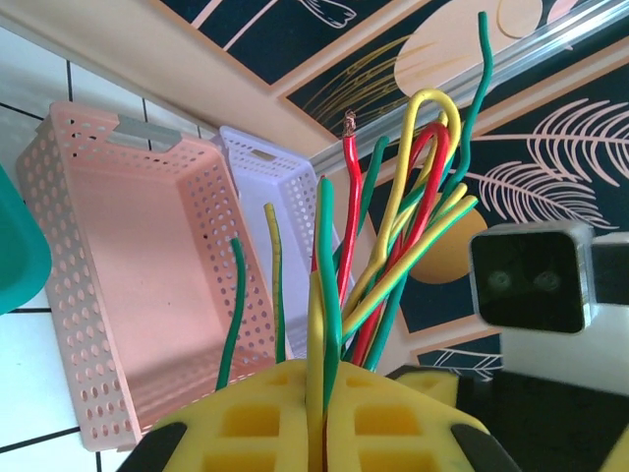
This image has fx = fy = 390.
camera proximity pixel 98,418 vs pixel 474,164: pixel 98,418
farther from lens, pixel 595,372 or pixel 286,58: pixel 286,58
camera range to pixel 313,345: 7cm
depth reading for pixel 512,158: 70cm
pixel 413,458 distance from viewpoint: 6cm
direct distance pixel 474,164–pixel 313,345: 75cm
